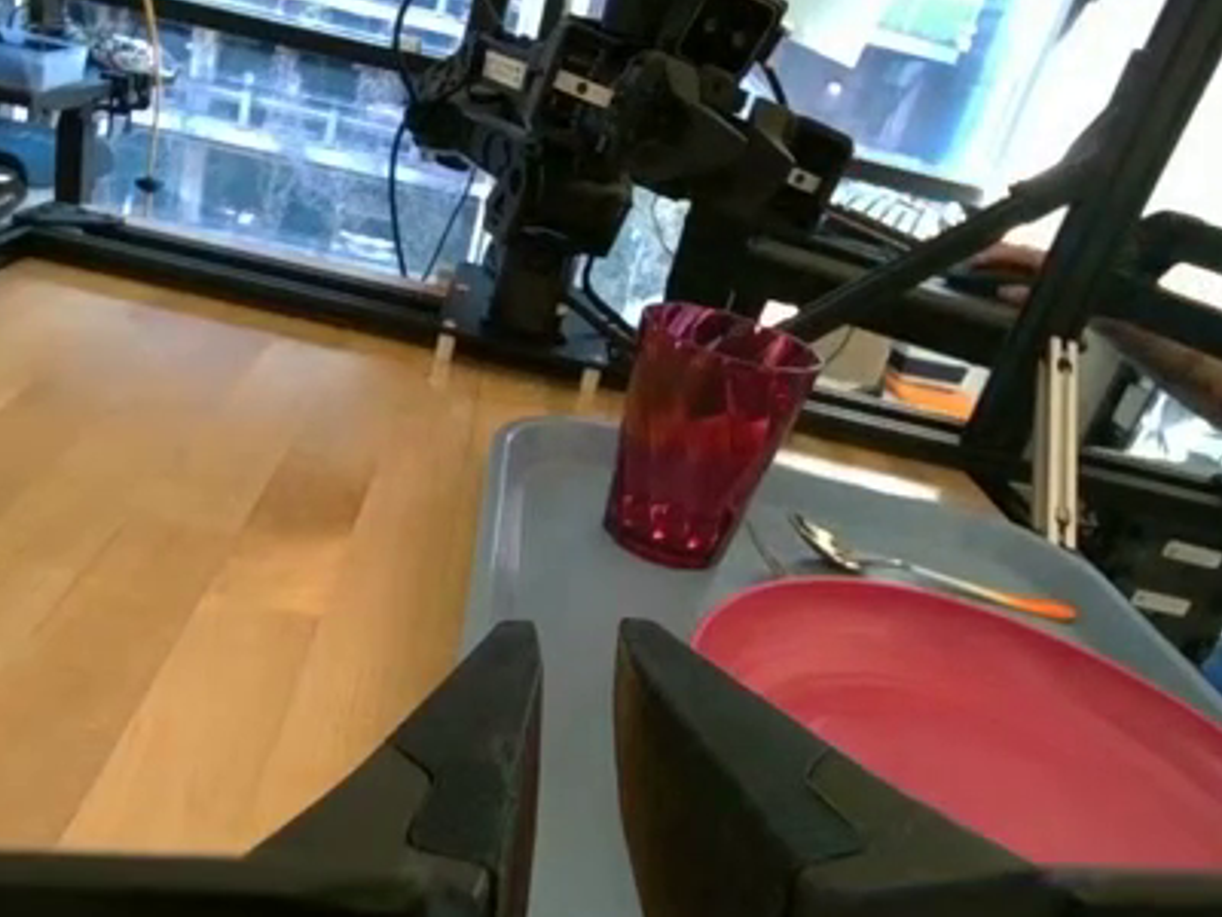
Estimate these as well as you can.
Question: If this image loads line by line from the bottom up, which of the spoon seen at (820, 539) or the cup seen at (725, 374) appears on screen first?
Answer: the spoon

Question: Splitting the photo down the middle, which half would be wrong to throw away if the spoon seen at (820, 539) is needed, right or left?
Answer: right

